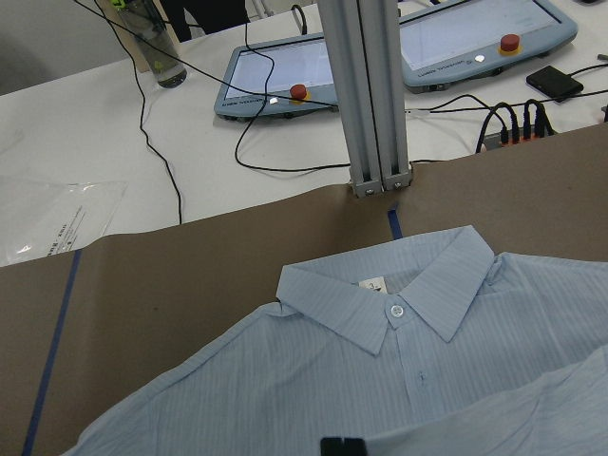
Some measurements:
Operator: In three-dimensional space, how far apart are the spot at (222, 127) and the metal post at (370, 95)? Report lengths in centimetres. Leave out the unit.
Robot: 48.1
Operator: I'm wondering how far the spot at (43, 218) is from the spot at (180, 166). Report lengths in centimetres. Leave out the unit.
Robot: 26.1
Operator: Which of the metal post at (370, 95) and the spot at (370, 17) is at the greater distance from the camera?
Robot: metal post at (370, 95)
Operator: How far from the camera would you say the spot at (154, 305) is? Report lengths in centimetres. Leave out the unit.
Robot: 49.2
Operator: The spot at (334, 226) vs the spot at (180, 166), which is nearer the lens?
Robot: spot at (334, 226)
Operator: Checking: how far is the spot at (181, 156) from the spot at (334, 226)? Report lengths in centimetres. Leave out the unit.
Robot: 42.8
